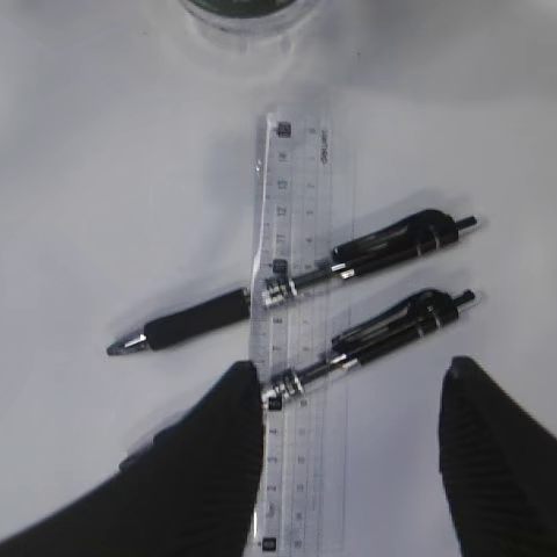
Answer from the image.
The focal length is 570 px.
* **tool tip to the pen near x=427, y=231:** 109 mm
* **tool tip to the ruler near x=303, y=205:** 115 mm
